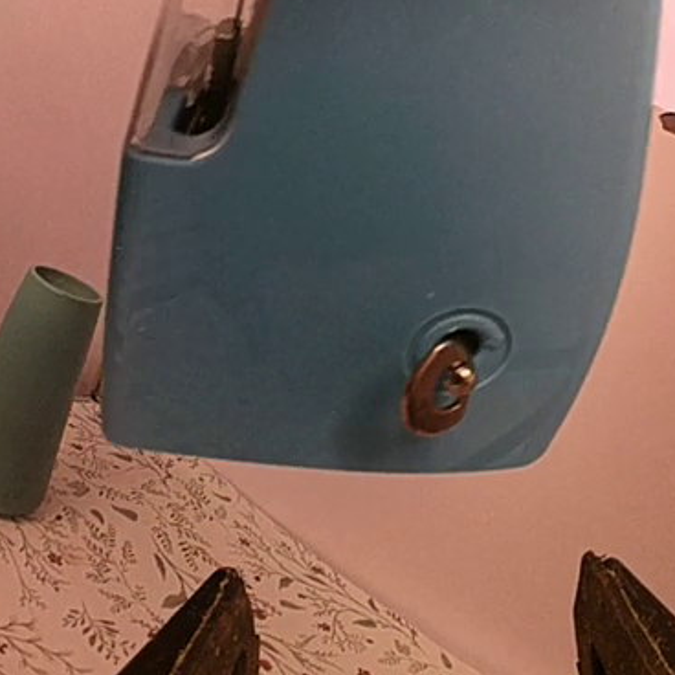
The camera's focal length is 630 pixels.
Q1. Grasp planning: width of the metal winding key? No need to be exact. Use a full sentence.
A1. The true width of the metal winding key is 1 centimetre.

Q2. What length does the metal winding key have? No need to be exact. Use a full sentence.
A2. From one end to the other, the metal winding key is roughly 2 centimetres.

Q3. Given the teal cup and the metal winding key, return the one farther from the camera. Use a full sentence.
A3. Of the teal cup and the metal winding key, the more distant from the viewpoint is the teal cup.

